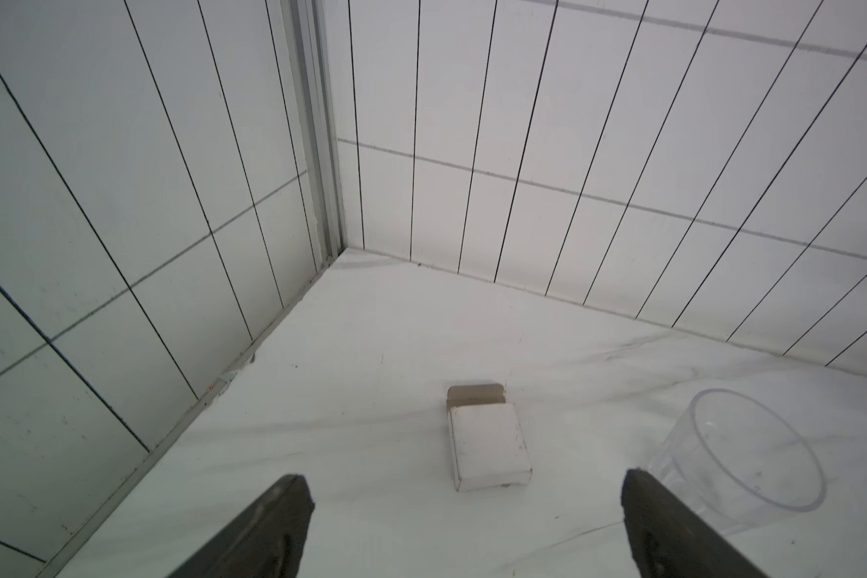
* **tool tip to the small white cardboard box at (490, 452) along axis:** 4.9 in
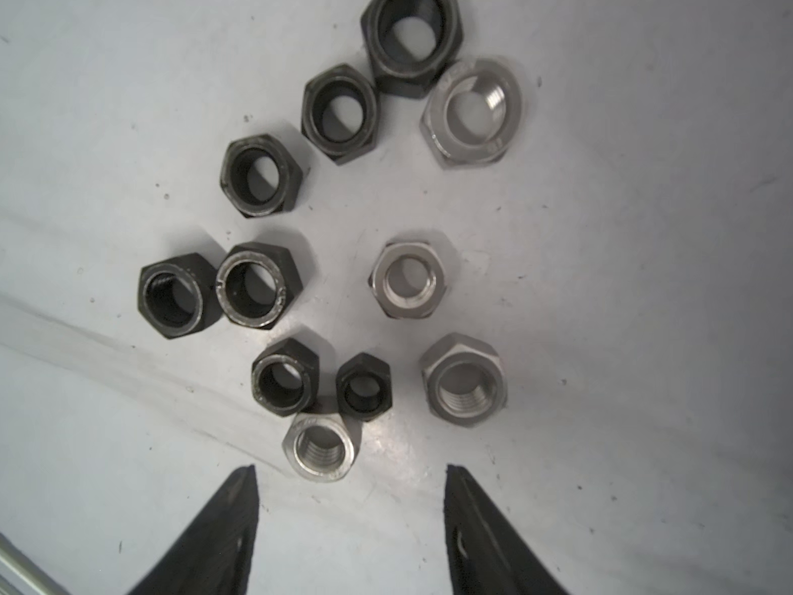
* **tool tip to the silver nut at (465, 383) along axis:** 0.9 in
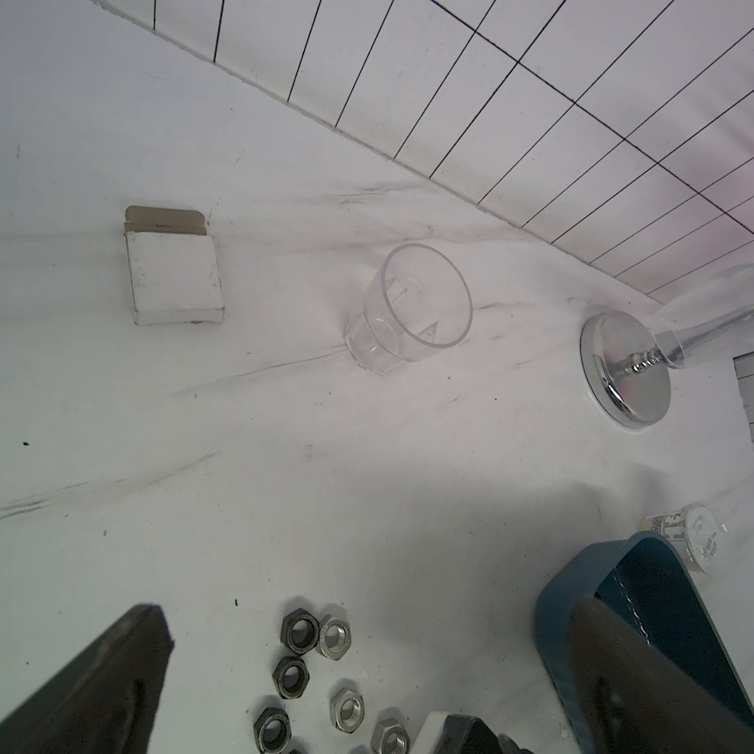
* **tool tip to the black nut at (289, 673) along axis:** 4.3 in
